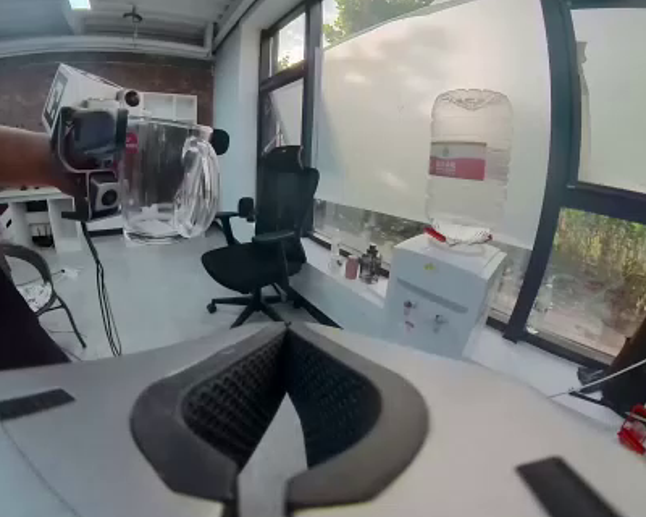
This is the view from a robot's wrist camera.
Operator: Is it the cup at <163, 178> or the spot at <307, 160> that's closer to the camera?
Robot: The cup at <163, 178>
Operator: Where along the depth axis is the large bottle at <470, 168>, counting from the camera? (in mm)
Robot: About 581 mm
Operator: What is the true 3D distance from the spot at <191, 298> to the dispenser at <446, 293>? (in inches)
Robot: About 71.6 in
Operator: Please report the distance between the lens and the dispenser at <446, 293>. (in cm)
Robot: About 69.0 cm
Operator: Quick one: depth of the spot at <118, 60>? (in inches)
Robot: About 74.4 in
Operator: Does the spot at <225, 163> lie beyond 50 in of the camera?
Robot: Yes
